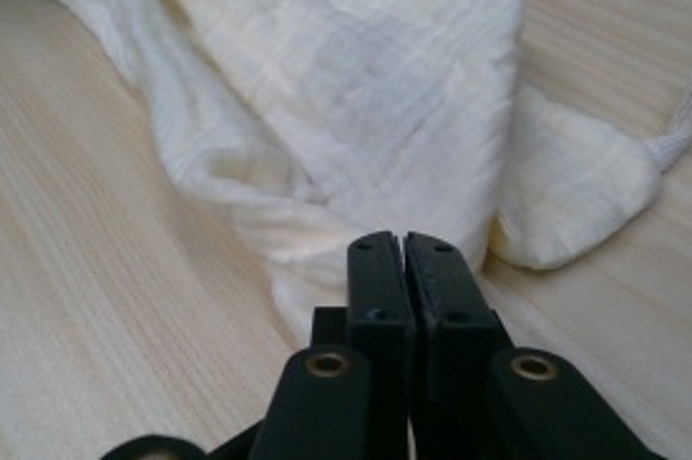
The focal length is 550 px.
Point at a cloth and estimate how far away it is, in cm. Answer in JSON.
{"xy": [340, 74], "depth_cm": 19.1}
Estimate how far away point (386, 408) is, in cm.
7.8
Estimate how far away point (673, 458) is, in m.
0.118
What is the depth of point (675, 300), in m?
0.136
